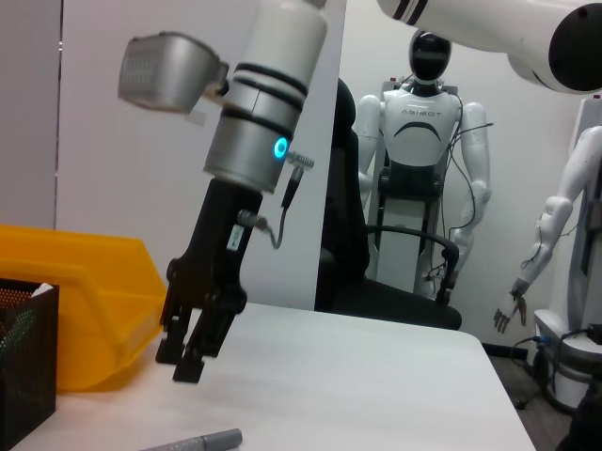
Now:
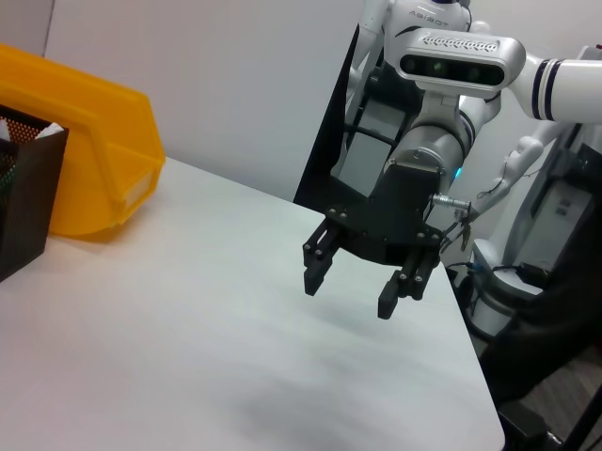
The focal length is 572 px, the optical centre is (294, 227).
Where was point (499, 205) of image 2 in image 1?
[546, 270]
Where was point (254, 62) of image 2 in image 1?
hidden
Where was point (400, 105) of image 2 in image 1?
[417, 196]
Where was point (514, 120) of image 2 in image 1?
[535, 185]
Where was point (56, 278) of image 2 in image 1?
[67, 434]
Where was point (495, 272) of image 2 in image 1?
[564, 341]
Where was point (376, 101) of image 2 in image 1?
[393, 198]
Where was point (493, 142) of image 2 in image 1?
[521, 210]
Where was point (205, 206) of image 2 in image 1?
hidden
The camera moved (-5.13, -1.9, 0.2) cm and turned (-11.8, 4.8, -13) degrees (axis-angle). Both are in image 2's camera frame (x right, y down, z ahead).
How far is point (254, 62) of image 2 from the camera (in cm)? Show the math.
In image 1: hidden, so can't triangulate
Estimated depth ≈ 81.2 cm
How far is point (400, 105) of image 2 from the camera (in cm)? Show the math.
In image 1: (417, 196)
Lens distortion: small
Corrected for the turn = (417, 196) rotated by (11.8, -4.8, 13) degrees = (388, 101)
Disparity in x = 388 - 400 = -12 px
Pixels from centre = 388 - 294 = 94 px
Depth = (focal length · move right - pixels from centre · move ahead) / disparity = (572 · (-5.13) - 94 · 0.2) / (-12) = (-2934.36 - 18.8) / (-12) = -2953.16 / (-12) = 246.1 cm
